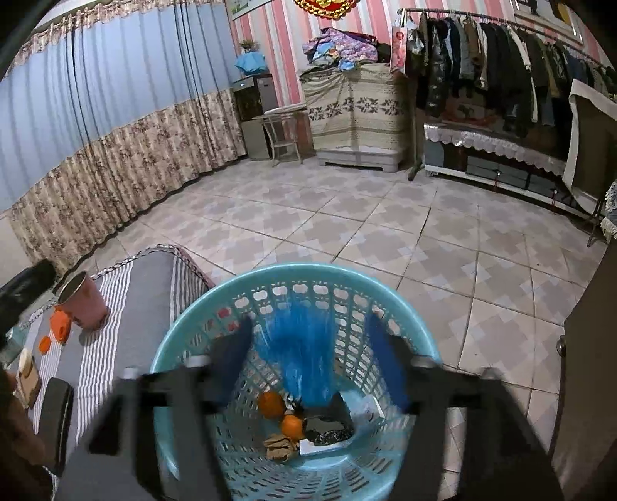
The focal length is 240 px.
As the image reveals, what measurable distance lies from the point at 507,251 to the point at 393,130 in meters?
1.133

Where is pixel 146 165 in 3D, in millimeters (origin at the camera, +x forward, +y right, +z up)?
(1865, -1647, 886)

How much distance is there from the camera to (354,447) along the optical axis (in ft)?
0.833

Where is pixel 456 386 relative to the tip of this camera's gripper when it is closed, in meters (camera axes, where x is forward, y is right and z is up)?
(-0.071, 0.048, -0.008)

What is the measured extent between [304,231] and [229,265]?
16.45 inches

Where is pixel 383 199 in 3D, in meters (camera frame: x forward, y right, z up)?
(1.376, 0.446, 0.323)

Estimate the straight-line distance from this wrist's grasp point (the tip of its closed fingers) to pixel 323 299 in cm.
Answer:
13.5

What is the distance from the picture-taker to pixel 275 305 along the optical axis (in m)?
0.271

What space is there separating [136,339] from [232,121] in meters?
2.869

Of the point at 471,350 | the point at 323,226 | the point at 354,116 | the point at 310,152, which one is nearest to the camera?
the point at 471,350

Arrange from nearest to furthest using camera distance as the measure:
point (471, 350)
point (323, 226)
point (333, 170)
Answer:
point (471, 350)
point (323, 226)
point (333, 170)

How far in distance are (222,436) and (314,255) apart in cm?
89.7

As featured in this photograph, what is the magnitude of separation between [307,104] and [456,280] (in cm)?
172.4

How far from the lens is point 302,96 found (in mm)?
2133

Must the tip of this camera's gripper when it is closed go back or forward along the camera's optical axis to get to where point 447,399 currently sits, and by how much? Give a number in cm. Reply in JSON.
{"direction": "back", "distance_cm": 7.7}

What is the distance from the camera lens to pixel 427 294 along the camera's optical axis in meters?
0.786

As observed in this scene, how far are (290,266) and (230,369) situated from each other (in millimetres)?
176

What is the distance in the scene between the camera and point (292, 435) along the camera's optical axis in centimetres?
27.6

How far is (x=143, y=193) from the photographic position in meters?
1.935

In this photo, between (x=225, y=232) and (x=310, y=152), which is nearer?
(x=225, y=232)

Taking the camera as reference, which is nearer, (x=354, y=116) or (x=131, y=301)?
(x=131, y=301)

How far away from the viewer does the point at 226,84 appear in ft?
7.078

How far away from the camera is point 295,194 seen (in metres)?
1.610

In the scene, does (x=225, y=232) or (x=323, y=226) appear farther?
(x=225, y=232)

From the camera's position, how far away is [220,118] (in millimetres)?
2301

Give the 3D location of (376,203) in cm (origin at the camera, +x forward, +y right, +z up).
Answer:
(135.3, 39.9, 29.4)

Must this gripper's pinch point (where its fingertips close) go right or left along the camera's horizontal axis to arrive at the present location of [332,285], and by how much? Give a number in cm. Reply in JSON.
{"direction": "right", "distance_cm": 2.2}
